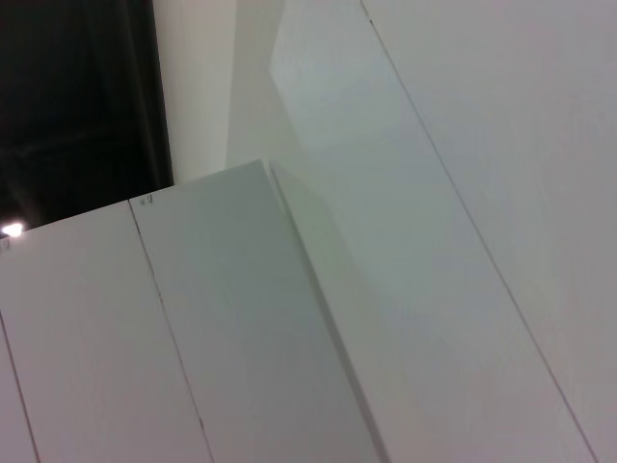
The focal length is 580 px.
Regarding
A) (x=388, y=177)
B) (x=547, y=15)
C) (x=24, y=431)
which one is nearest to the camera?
(x=547, y=15)

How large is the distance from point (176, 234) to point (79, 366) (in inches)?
11.65

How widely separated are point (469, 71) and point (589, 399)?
0.293 m

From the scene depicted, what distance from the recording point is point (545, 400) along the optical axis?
0.564 m

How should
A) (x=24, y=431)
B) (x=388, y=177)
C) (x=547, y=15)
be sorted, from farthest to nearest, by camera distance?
(x=24, y=431)
(x=388, y=177)
(x=547, y=15)

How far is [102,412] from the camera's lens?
104.7 centimetres

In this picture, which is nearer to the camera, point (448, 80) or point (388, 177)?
point (448, 80)

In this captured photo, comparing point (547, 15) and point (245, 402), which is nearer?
point (547, 15)

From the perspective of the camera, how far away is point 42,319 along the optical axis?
108.6 cm

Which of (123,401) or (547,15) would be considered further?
(123,401)

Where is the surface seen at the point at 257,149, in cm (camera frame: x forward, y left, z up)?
(123.8, 12.1, 17.9)

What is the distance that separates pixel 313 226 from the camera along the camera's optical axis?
3.507 ft

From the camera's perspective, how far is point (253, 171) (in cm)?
120.5

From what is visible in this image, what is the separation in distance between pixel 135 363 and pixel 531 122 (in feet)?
2.839

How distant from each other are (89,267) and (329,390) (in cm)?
51.2

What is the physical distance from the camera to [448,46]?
1.633 ft

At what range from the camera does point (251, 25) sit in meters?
0.967

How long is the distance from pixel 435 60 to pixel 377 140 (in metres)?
0.174

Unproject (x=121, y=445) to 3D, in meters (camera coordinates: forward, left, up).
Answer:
(1.035, 0.339, -0.372)

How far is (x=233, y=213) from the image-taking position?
1175 mm

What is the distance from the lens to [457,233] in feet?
1.968

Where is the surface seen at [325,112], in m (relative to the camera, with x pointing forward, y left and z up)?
(0.804, -0.014, 0.167)

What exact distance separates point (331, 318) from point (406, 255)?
43.0 centimetres
